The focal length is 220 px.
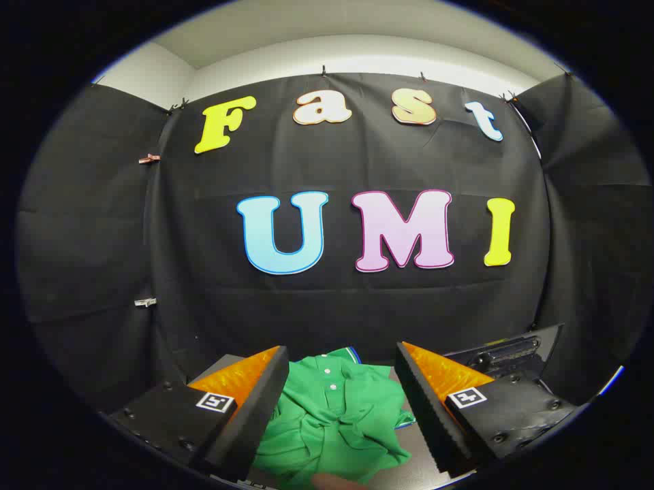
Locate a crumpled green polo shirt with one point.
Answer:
[333, 422]

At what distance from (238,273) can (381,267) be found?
510 millimetres

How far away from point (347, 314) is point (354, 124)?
808 mm

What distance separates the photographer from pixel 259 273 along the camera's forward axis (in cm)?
75.1

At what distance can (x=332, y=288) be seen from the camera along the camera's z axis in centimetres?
74.5

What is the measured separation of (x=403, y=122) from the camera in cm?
69.0

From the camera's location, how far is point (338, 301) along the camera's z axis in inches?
29.34

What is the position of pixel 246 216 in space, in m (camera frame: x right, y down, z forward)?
(-0.285, -0.118, 0.739)

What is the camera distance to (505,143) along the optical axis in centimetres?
65.0

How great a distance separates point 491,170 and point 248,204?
98.2 cm

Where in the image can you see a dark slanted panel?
(507,354)

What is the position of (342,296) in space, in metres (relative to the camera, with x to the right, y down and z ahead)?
(0.052, 0.205, 0.744)

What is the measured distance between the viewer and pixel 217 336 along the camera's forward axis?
0.773 m

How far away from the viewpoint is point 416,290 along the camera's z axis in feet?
2.377

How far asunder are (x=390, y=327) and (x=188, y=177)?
1.062 meters

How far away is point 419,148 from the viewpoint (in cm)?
69.5
